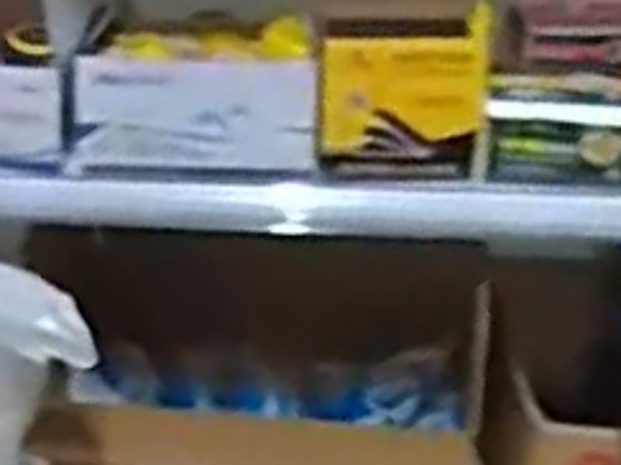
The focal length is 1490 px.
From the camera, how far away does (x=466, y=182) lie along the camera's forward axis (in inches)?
48.58

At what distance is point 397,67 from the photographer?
117.5 cm

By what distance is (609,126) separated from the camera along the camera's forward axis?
119.8 cm

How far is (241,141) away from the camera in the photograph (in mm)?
1207

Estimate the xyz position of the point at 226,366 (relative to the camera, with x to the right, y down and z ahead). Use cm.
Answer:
(-9.9, 15.8, 175.6)

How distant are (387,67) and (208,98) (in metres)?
0.141

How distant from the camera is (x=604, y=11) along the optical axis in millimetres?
1310

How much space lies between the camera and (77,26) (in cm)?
123.5

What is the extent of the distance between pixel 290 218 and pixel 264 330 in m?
0.595

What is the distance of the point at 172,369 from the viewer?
5.756ft

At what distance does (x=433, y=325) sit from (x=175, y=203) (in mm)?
566

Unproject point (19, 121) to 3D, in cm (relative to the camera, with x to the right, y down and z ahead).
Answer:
(-23.9, -9.3, 121.2)

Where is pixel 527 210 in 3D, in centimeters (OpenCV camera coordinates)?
(16.9, -1.7, 123.2)

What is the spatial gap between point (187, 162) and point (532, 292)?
43.6 centimetres

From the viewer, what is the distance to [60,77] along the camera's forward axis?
1.201 m

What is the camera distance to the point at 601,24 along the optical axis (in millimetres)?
1301
